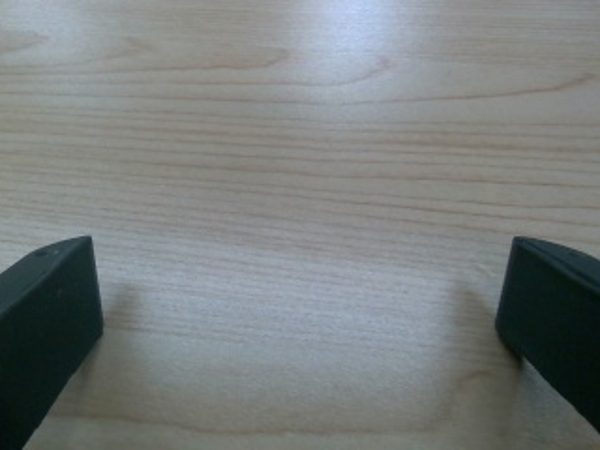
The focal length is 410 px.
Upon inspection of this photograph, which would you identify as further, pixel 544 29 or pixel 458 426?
pixel 544 29

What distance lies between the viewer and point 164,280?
0.10 meters

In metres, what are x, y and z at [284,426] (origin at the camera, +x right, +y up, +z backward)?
(-0.003, -0.042, -0.085)

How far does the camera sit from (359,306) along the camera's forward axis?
9.8 cm

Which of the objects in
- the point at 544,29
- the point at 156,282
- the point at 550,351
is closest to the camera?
the point at 550,351

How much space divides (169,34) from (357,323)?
4.41 inches

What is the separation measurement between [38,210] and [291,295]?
0.07 metres

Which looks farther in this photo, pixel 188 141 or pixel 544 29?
pixel 544 29

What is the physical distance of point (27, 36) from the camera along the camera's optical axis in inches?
5.16

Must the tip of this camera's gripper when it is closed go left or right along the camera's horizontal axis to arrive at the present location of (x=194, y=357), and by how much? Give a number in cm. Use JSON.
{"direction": "left", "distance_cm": 2.2}

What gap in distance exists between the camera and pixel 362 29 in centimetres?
14.1

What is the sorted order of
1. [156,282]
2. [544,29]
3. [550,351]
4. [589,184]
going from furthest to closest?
[544,29]
[589,184]
[156,282]
[550,351]

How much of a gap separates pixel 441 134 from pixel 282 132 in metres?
0.05

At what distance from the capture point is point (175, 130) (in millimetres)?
117

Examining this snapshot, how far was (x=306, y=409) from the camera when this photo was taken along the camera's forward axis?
0.285ft

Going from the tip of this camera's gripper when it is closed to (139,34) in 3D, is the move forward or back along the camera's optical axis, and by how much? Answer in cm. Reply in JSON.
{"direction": "forward", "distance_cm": 2.1}

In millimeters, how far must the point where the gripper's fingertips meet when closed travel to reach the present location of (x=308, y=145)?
32

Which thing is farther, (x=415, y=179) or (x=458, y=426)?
(x=415, y=179)

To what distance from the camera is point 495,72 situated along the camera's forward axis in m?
0.14

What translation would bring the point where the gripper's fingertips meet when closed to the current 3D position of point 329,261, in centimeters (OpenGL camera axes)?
(0.8, -0.1, 1.0)

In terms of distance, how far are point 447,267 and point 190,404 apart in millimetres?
69

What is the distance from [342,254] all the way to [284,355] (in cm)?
2.9

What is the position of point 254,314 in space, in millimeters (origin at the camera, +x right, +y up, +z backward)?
(-11, -21, -95)

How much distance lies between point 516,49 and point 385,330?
4.20 inches

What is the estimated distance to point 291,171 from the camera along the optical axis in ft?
0.37

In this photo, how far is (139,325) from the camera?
92 millimetres

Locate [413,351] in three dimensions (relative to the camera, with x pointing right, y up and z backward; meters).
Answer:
(0.025, -0.029, -0.094)
